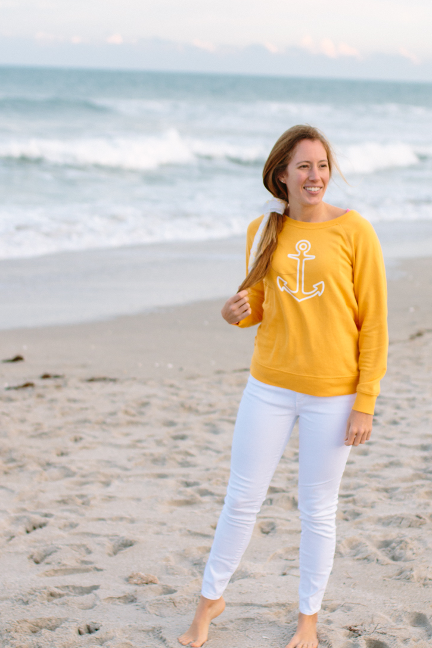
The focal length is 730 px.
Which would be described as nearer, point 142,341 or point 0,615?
point 0,615

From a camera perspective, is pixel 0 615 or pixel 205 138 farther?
pixel 205 138

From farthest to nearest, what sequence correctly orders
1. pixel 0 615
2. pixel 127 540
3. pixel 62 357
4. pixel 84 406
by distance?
pixel 62 357 → pixel 84 406 → pixel 127 540 → pixel 0 615

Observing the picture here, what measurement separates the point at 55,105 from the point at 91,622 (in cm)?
3536

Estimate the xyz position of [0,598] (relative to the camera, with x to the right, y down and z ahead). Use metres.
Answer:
(-0.93, 1.19, 3.23)

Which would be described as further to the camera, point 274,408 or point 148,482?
point 148,482

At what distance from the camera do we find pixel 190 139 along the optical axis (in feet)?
89.4

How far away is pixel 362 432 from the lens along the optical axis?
8.37 feet

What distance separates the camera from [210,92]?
208 ft

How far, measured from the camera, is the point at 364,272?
2526mm

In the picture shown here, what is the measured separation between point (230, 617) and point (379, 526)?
42.1 inches

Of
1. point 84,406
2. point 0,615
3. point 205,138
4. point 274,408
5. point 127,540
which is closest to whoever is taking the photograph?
point 274,408

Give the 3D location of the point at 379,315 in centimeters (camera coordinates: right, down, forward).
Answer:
(57, -3, 254)

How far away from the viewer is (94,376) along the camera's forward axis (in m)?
6.43

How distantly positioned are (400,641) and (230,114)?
39.9 meters

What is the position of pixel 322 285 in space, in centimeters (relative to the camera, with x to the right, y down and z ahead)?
(37, -14, 255)

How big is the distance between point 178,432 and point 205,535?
1441mm

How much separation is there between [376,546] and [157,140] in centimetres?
2321

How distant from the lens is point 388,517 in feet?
12.6

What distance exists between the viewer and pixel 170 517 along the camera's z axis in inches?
157

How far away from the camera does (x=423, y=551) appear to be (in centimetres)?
349

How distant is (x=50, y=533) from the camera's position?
3794mm

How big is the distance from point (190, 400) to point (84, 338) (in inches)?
77.1
